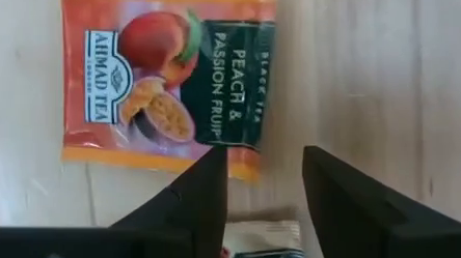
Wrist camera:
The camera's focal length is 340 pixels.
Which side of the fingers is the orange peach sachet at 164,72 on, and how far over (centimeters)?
left by 3cm
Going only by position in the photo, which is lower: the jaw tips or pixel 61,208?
pixel 61,208
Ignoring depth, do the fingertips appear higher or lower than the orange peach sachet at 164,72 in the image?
lower
